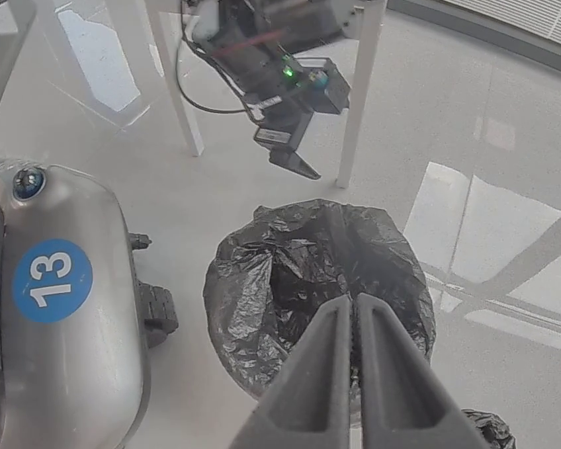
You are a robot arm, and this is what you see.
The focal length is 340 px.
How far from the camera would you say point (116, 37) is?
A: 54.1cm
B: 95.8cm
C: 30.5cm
B: 95.8cm
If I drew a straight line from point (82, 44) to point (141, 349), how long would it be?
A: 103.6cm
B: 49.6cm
A: 103.6cm
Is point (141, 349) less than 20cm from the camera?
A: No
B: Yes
A: No
